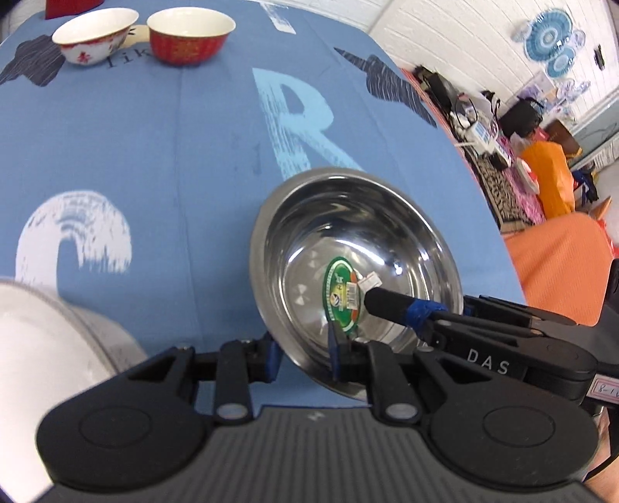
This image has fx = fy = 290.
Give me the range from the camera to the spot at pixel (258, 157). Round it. It's 0.25 m away.
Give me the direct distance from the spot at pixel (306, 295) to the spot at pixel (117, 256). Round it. Just about 0.13 m.
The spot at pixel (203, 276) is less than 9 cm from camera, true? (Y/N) N
